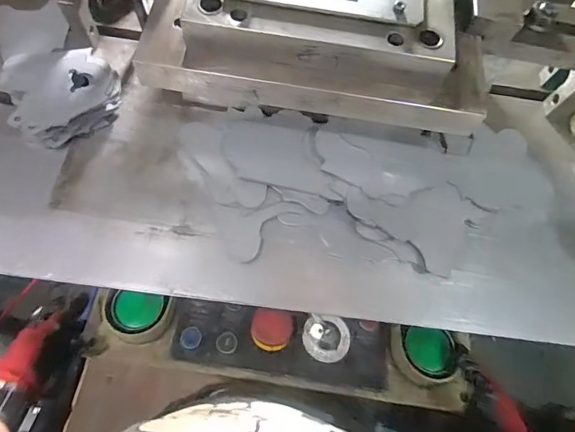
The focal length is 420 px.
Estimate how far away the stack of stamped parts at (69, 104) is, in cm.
64.2
